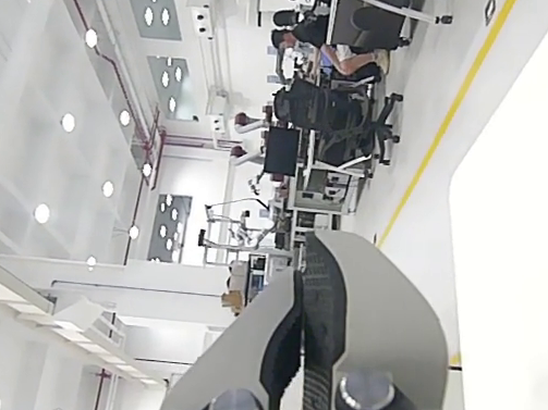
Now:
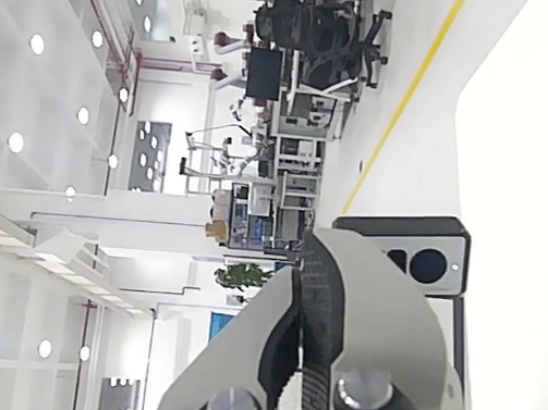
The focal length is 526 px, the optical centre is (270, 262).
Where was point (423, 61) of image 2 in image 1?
[432, 140]
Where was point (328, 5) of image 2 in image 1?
[343, 89]
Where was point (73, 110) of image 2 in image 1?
[99, 183]
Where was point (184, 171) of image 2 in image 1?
[203, 242]
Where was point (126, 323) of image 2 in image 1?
[139, 393]
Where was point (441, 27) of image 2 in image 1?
[447, 110]
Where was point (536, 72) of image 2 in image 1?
[509, 155]
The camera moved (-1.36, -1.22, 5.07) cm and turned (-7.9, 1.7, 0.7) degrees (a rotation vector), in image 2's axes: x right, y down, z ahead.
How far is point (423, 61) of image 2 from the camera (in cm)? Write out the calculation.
Match in image 1: (432, 140)
Lens distortion: small
Corrected for the turn = (432, 140) rotated by (7.9, -1.7, -0.7) degrees = (420, 60)
Disparity in x = 420 - 423 = -3 px, too small to triangulate
Estimated depth ≈ 306.9 cm
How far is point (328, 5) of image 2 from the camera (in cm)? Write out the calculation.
Match in image 1: (343, 89)
Lens distortion: small
Corrected for the turn = (343, 89) rotated by (7.9, -1.7, -0.7) degrees = (328, 4)
Disparity in y = 4 - 5 = -1 px, too small to triangulate
Estimated depth ≈ 414.5 cm
